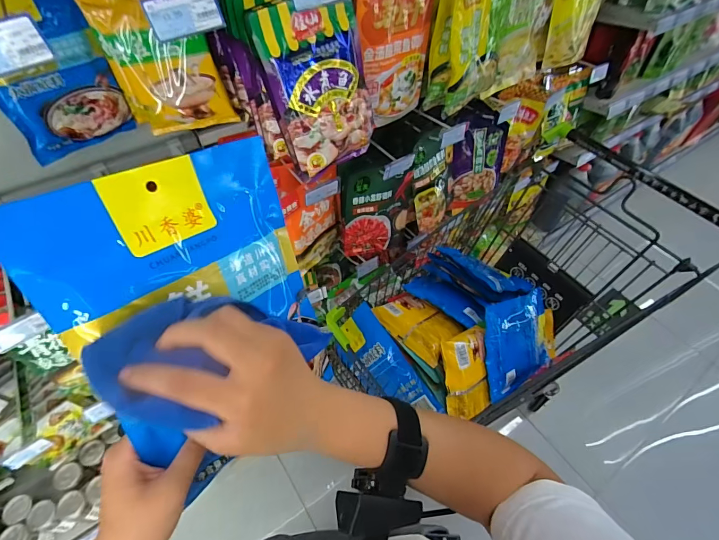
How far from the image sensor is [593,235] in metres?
0.86

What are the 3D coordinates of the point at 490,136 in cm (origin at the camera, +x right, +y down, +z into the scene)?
(38.0, -38.6, 107.7)

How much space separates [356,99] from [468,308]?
489 mm

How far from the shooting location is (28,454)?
779mm

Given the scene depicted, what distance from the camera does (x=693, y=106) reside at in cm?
174.5

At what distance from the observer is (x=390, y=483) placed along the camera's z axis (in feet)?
0.98

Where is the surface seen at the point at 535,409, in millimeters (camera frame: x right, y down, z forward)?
(651, 517, 1375)

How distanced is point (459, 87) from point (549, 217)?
97.8 centimetres

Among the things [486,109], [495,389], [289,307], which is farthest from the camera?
[486,109]

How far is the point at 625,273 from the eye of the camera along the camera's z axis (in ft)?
2.70

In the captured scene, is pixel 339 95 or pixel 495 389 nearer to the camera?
pixel 339 95

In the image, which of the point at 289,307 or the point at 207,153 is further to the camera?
the point at 289,307

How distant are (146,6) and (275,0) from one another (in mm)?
203

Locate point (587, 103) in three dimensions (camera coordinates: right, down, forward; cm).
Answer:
(77.0, -56.3, 125.4)

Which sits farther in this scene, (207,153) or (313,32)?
(313,32)

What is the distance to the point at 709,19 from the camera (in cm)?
124.9

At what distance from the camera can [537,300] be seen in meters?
0.84

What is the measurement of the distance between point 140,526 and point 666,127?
2364mm

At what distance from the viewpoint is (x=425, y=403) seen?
65.0 cm

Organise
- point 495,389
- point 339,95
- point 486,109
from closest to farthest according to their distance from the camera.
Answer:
point 339,95 < point 495,389 < point 486,109

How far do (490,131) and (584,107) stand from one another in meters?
0.46

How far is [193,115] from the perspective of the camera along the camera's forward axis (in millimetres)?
736

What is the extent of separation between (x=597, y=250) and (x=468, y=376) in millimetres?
469
